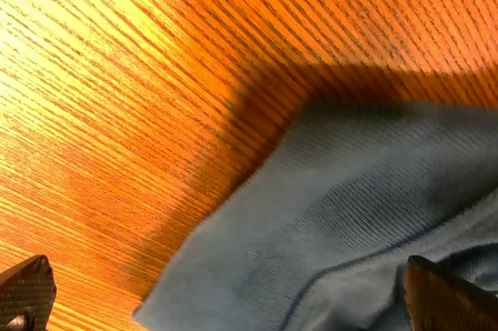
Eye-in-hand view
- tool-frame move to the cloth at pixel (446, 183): right by 0.080 m, then up by 0.002 m, then forward by 0.042 m
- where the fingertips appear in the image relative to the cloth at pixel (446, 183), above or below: below
